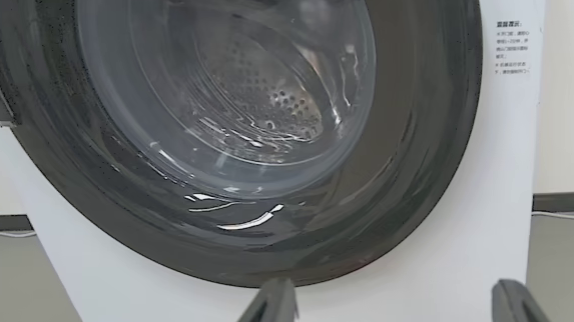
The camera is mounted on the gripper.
Say the depth of the point at column 355, row 279.
The point at column 355, row 279 sits about 58.0 centimeters away.
Looking at this photo, what's the depth of the point at column 307, row 207?
The depth is 53.9 centimeters.
dist the point at column 185, row 261 to the point at column 180, row 288?
About 8.0 centimeters.
Camera distance of the point at column 180, row 267?
I'd estimate 59.9 centimeters.
Where along the depth axis is the point at column 180, row 288, counting from the camera?
The point at column 180, row 288 sits about 65.8 centimeters away.
